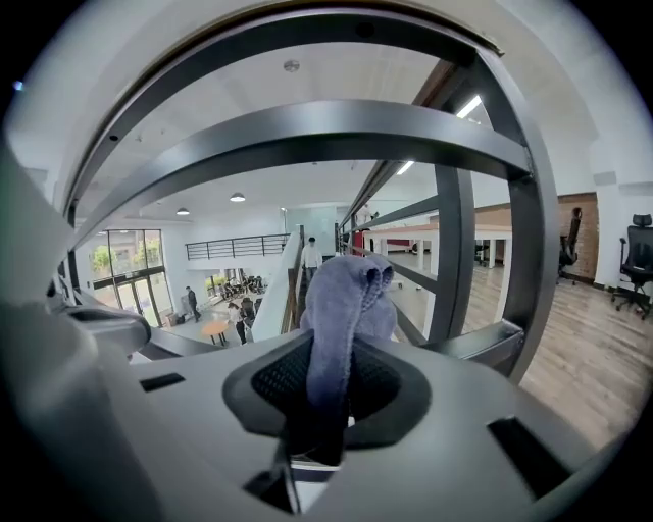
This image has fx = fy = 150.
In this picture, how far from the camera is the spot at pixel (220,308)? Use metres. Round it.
~7.46 metres

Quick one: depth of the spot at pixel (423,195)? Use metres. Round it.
~5.49 metres

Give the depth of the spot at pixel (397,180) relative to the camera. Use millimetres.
~5621 millimetres

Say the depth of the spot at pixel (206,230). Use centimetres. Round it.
~644 centimetres

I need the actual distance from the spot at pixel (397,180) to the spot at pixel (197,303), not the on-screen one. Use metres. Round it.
~11.54 metres

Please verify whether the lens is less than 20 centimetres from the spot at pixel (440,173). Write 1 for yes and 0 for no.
0

